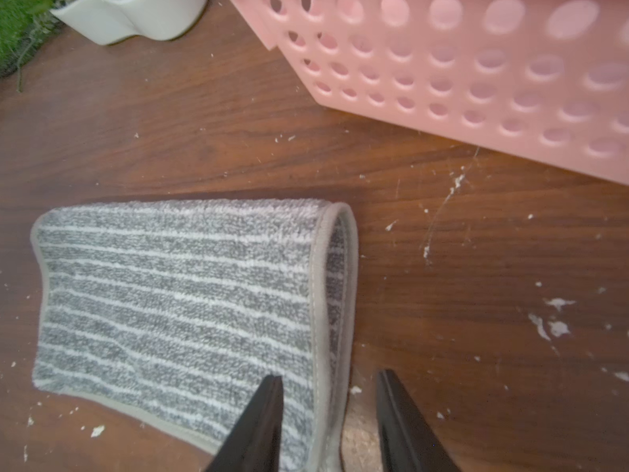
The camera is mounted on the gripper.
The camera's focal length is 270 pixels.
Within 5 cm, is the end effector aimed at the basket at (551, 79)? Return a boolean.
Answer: False
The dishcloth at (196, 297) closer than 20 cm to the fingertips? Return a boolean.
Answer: True
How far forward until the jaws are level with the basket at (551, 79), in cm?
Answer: The basket at (551, 79) lies ahead of the gripper tips, along the gripper axis, by 2.6 cm.
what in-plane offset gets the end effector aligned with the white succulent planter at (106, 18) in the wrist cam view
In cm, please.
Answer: Pointing the fingers straight at the white succulent planter at (106, 18) calls for a shift of 17.8 cm left and 14.0 cm up.
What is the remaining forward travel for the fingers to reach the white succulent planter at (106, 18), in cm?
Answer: Moving straight along its axis, the tool tip reaches the level of the white succulent planter at (106, 18) after 21.1 cm.
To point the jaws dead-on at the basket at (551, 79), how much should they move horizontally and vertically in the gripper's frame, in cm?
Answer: In the gripper's frame, pointing the fingers straight at the basket at (551, 79) calls for a shift of 6.7 cm right and 9.1 cm up.
